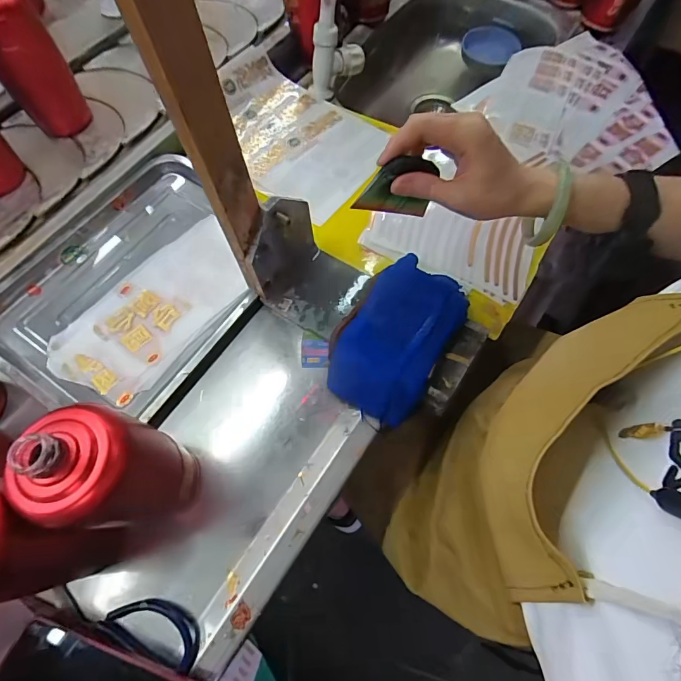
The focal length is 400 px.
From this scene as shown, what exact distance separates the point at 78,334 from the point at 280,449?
0.912 ft

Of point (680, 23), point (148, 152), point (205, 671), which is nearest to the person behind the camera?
point (205, 671)

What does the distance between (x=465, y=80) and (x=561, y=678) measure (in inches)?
36.48

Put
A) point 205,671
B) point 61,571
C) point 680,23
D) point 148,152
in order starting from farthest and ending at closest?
point 680,23 > point 148,152 > point 205,671 > point 61,571

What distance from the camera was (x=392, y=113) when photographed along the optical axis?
31.31 inches

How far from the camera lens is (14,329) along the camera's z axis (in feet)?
1.554

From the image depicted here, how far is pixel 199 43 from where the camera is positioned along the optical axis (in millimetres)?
256

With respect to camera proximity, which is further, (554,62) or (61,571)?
(554,62)

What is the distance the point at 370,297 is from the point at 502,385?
0.182 m

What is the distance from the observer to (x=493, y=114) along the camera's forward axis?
61.5 cm

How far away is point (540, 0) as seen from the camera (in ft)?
2.611

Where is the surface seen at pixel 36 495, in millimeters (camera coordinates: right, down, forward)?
(-192, 98, 254)

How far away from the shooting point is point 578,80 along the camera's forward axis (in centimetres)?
66.2

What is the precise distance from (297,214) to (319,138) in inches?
9.50

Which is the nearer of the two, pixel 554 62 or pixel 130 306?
pixel 130 306

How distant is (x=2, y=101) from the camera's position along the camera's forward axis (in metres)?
0.581

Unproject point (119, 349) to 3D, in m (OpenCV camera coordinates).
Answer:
(-0.256, 0.011, 0.466)

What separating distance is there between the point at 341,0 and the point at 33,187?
583mm

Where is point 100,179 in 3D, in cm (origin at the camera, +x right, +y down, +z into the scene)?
(-32.9, -22.1, 55.0)

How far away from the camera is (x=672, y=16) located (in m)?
0.921

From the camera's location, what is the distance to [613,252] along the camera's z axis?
37.9 centimetres

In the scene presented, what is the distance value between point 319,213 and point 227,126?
0.279 m

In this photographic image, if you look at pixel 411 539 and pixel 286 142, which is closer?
pixel 411 539
